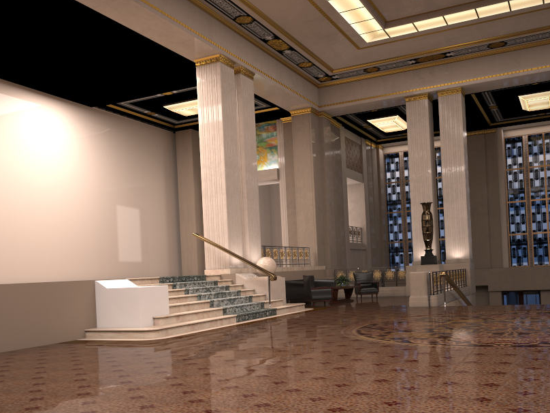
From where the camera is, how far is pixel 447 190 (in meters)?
18.8

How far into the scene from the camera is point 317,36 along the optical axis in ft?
55.5

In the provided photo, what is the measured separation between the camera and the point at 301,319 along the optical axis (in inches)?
454

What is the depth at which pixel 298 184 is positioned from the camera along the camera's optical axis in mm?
20316

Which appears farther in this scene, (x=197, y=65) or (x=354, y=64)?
(x=354, y=64)

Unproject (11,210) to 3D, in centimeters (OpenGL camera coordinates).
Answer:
(-695, -11, -1591)

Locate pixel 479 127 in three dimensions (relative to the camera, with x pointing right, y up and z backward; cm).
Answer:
(821, 312, -2451)

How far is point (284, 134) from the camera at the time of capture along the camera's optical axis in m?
21.5

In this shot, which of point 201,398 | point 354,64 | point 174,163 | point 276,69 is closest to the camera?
point 201,398

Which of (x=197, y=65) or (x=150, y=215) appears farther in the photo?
(x=150, y=215)

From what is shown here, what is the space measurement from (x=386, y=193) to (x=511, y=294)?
271 inches

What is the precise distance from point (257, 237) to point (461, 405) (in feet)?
40.5

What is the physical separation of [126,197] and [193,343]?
1260cm

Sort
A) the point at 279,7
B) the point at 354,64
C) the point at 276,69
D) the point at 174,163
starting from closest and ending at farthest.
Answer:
the point at 279,7
the point at 276,69
the point at 354,64
the point at 174,163

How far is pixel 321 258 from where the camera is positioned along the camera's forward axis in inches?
792

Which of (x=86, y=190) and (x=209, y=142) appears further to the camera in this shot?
(x=86, y=190)

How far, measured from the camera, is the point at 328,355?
21.5 ft

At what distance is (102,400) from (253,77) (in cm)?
1313

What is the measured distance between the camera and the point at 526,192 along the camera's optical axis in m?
24.6

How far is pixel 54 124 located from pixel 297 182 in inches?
307

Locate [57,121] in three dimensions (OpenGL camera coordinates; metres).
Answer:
(-6.31, 2.44, -17.75)

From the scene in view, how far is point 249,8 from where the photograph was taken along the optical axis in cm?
1480

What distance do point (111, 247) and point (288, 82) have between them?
7.59 m
